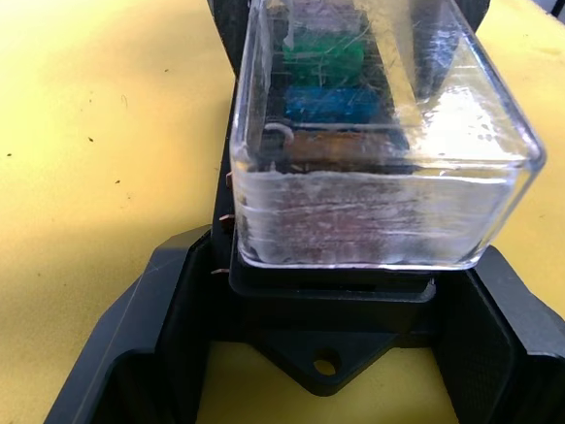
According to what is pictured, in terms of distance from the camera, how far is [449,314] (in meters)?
0.072

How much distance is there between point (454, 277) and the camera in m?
0.070

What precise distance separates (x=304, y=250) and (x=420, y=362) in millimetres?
44

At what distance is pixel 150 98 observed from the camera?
0.455ft

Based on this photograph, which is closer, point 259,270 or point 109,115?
point 259,270

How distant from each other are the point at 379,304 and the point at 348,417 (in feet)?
0.088

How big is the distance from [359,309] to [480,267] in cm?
2.3

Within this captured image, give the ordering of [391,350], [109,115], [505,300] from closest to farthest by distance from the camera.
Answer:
1. [505,300]
2. [391,350]
3. [109,115]

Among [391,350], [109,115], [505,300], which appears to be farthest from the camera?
[109,115]

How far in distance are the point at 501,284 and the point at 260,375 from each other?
0.049 meters

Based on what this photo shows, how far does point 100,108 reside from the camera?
135 millimetres

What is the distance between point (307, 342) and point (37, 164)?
0.099 meters

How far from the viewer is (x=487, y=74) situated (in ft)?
0.200

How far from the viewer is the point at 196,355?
0.069 metres

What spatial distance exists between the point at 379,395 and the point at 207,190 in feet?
0.220

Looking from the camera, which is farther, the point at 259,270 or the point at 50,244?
the point at 50,244

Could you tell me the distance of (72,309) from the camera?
0.086m

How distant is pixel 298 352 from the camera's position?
72mm

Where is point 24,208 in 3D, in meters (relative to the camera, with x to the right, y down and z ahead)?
(-0.072, -0.001, 0.104)

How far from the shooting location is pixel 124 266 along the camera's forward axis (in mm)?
93

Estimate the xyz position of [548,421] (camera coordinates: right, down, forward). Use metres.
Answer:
(0.039, 0.031, 0.057)

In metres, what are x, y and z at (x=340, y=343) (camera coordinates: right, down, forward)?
(0.011, 0.025, 0.073)

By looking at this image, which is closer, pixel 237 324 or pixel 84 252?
pixel 237 324
